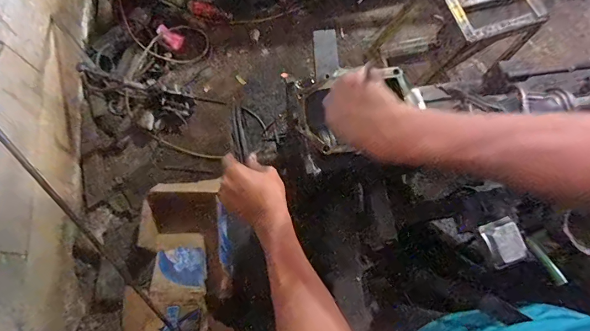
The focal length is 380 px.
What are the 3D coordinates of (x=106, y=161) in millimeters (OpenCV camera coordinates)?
(-696, -13, 1400)

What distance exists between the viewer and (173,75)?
155.7 cm

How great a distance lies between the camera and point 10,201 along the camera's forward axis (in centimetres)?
104.5

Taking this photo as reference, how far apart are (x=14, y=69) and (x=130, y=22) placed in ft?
1.86

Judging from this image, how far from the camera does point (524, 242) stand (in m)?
0.74

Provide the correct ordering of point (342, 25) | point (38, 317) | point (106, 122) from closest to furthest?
point (38, 317), point (106, 122), point (342, 25)

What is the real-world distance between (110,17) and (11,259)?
102.3cm

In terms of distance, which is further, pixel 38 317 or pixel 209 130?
pixel 209 130

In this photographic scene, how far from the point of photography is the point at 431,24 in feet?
5.05

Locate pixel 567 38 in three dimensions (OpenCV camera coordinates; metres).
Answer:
(1.145, -0.536, 1.597)

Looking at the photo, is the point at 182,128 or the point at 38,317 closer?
the point at 38,317

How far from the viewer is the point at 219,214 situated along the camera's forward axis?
4.138ft

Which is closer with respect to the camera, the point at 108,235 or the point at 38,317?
the point at 38,317

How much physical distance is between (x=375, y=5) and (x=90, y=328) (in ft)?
5.32

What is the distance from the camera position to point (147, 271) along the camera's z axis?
1300 mm

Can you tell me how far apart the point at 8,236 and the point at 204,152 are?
2.200ft

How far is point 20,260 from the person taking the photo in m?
1.06

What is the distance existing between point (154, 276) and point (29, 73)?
0.77 metres

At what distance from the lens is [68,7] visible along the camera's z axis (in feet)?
4.67

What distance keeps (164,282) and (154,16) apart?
109.2cm

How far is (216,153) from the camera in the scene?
4.924 ft

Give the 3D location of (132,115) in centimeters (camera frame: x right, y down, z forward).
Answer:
(-63.9, -19.8, 149.0)

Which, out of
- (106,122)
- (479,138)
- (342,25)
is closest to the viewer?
(479,138)
